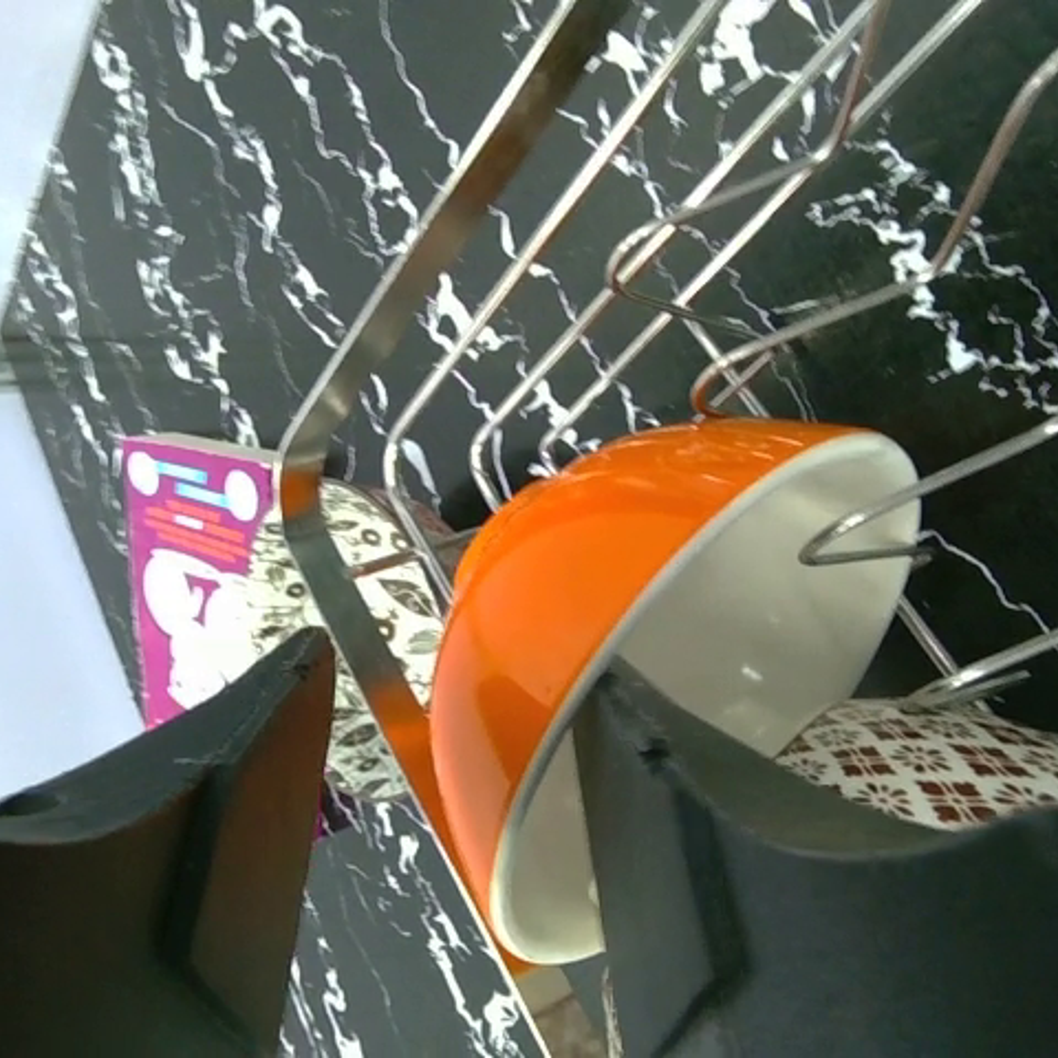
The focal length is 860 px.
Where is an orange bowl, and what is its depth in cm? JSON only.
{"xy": [651, 556], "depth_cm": 12.7}
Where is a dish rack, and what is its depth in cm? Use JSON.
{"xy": [382, 329], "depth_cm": 18.5}
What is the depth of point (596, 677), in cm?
12.3
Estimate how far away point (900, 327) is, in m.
0.21
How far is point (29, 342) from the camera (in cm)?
61.8
